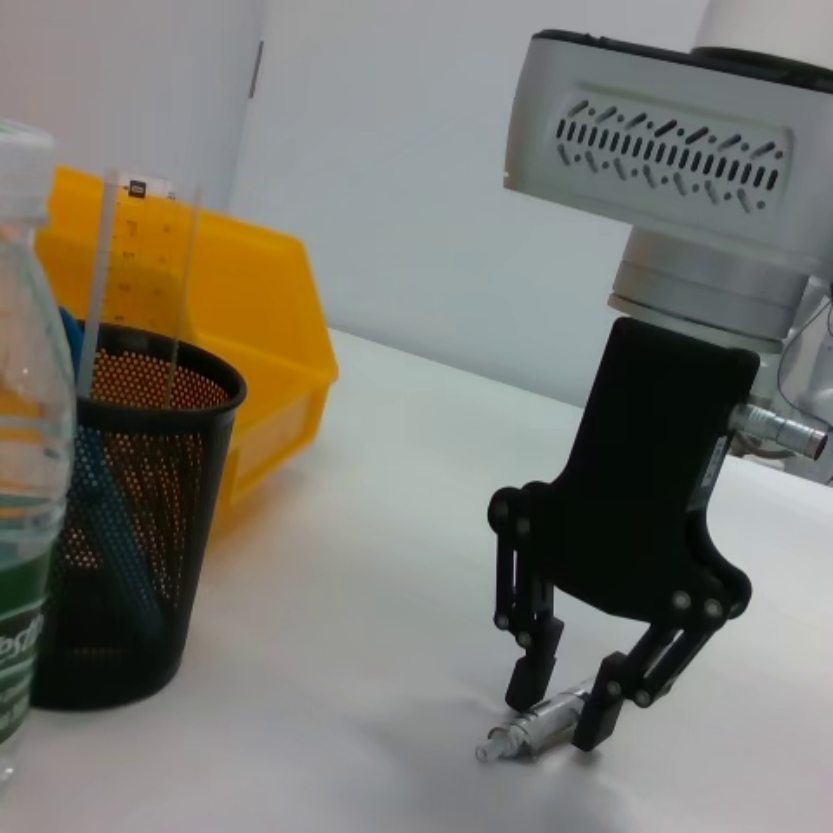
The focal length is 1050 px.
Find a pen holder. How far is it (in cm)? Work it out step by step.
Location: (127, 554)
Endpoints: (86, 709), (173, 352)
Span in the image = sqrt((173 - 86)^2 + (709 - 352)^2) = 367 px
Physical span ≈ 12.3 cm
Distance = focal length * physical span / span in the image = 1050 * 12.3 / 367 = 35.2 cm
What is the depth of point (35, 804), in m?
0.292
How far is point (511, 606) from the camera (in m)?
0.363
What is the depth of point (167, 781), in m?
0.313
